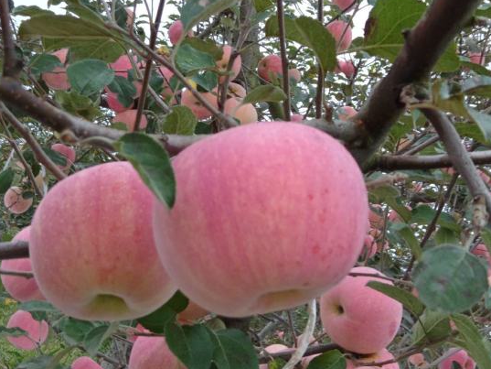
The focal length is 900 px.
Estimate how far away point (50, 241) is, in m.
0.62
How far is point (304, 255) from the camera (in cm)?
55.7
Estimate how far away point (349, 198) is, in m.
0.58
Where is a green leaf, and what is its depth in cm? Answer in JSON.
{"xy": [397, 27], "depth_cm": 69.9}
